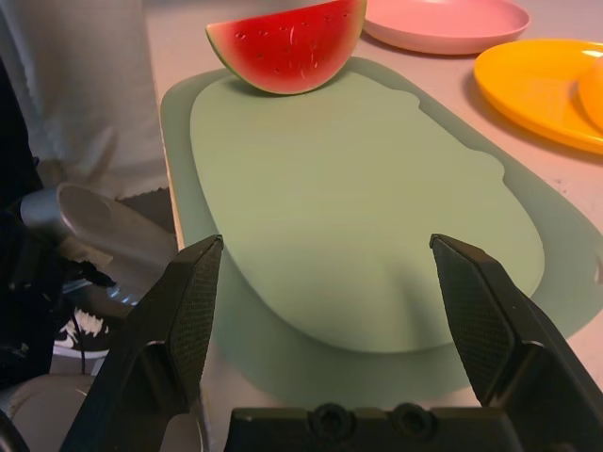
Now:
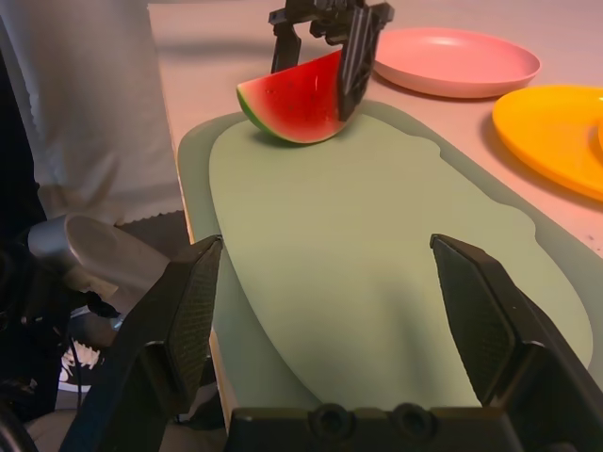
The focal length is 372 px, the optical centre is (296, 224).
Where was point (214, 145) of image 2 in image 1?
[196, 100]
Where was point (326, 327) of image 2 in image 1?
[293, 261]
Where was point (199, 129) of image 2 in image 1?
[182, 86]
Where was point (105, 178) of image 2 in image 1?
[103, 153]
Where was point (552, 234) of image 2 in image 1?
[521, 178]
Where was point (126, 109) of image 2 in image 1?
[122, 82]
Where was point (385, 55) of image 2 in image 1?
[372, 13]
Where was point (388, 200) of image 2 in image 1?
[363, 148]
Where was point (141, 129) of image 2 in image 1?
[138, 102]
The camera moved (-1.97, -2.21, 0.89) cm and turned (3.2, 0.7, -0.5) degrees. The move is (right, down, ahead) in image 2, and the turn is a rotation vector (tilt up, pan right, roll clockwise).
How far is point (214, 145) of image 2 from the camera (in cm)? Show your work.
Same point in image 1: (196, 100)
Lens distortion: small
Corrected for the turn = (196, 100) rotated by (-3.2, -0.7, 0.5) degrees = (194, 121)
Shift in y = 121 - 145 = -24 px
Pixels from centre = 121 - 224 = -103 px
Depth = (focal length * move down - pixels from centre * move ahead) / shift = (372 * (-2.21) - (-103) * 0.89) / (-24) = (-822.12 - (-91.67)) / (-24) = -730.45 / (-24) = 30.4 cm
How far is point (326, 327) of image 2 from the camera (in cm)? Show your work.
Same point in image 1: (293, 261)
Lens distortion: small
Corrected for the turn = (293, 261) rotated by (-3.2, -0.7, 0.5) degrees = (288, 282)
Shift in y = 282 - 327 = -45 px
Pixels from centre = 282 - 224 = 58 px
Depth = (focal length * move down - pixels from centre * move ahead) / shift = (372 * (-2.21) - 58 * 0.89) / (-45) = (-822.12 - 51.62) / (-45) = -873.74 / (-45) = 19.4 cm
